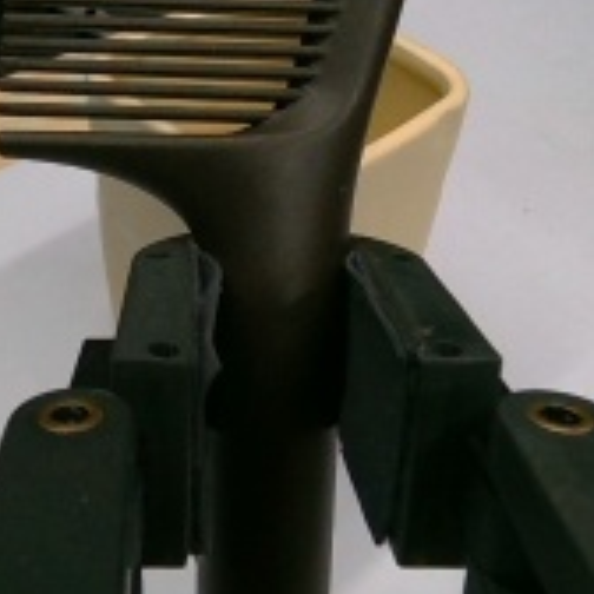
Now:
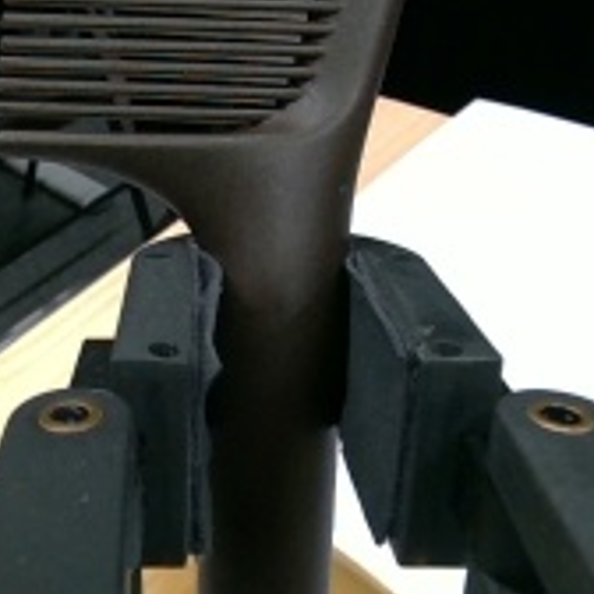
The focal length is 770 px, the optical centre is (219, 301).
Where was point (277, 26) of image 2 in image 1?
moved
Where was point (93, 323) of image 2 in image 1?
hidden
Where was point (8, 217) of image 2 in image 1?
hidden
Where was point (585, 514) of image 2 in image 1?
on the gripper
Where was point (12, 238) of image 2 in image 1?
hidden
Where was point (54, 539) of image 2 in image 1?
on the gripper
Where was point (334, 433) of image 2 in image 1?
on the gripper
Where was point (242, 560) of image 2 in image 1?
on the gripper
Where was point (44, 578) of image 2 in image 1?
on the gripper
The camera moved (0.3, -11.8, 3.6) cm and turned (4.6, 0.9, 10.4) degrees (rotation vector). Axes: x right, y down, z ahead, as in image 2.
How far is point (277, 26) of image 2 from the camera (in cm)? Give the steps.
Match in image 1: it moved, so can't triangulate
Depth by eye: about 9.5 cm
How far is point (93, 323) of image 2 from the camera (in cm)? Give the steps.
Match in image 1: hidden, so can't triangulate
Depth by eye: about 44.0 cm
